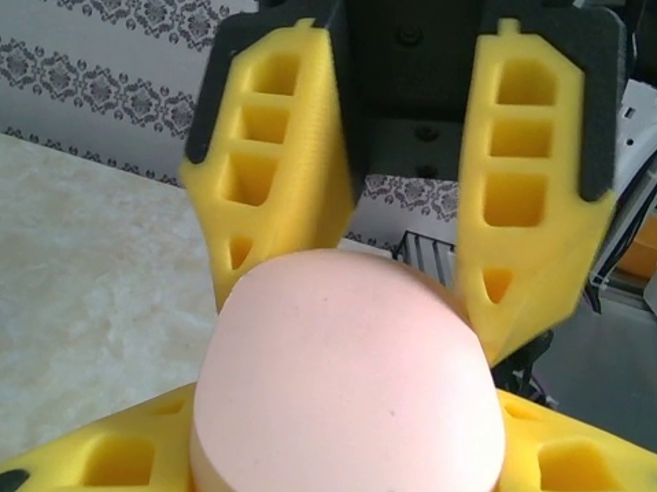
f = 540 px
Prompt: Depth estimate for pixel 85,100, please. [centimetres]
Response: 77 cm

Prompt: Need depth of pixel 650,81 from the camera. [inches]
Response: 16 in

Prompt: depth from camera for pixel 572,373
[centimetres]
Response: 66 cm

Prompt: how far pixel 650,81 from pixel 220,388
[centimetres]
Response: 45 cm

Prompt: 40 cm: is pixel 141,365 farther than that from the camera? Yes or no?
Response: Yes

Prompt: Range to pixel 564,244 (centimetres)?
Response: 9 cm

